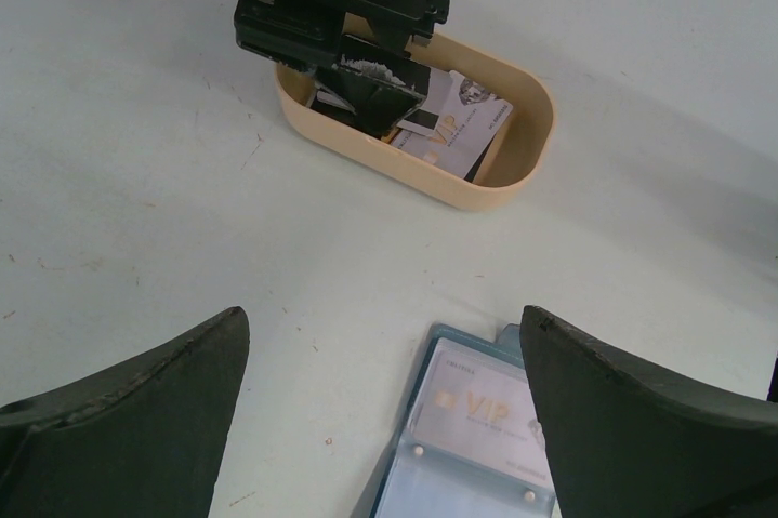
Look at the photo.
To come in line with the stationary gripper, must the whitish VIP card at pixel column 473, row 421 move to the left? Write 1 for yes and 0 for no.
1
Which object is farther from the gripper's fingertips in 3D space, the beige oval tray at pixel column 518, row 145 or the card holder at pixel column 467, row 469?
The beige oval tray
Vertically in the frame, which direction is the beige oval tray at pixel column 518, row 145 from the whitish VIP card: down or up?
Up
If the gripper were moved 4 centimeters forward, would its fingertips pass beyond the whitish VIP card? Write 1 for yes and 0 for no.
1
